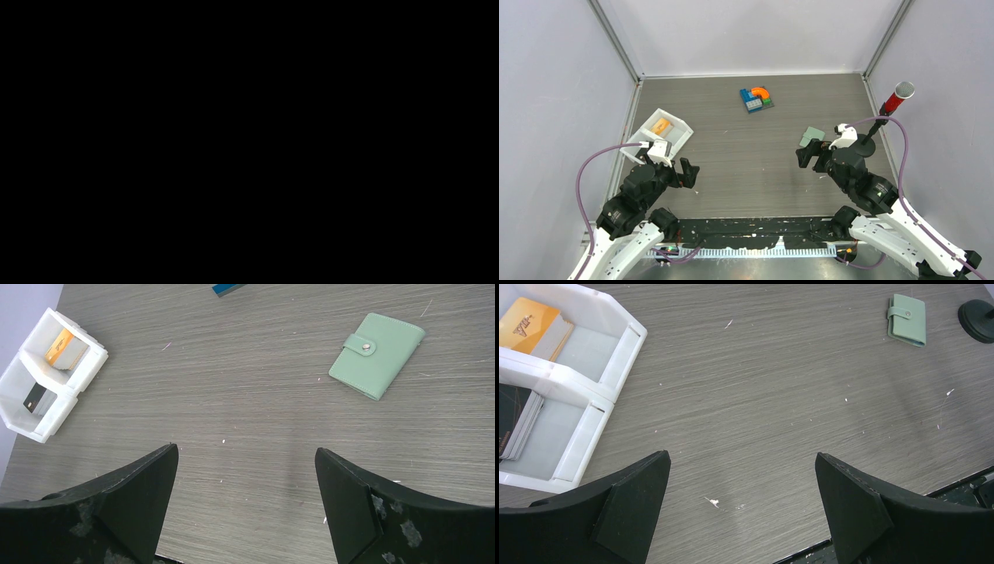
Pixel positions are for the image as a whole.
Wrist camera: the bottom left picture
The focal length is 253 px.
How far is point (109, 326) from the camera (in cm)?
58.4
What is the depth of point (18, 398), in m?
0.586
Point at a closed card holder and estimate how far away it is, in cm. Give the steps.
Position in the image: (377, 355)
Opposite edges: (350, 387), (398, 320)
Size in the image = √((398 - 350)² + (387 - 320)²) = 82 px
Actual size ≈ 10.8 cm
Distance from the camera = focal length · actual size / size in the image = 253 · 10.8 / 82 = 33.3 cm
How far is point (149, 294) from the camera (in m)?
0.555
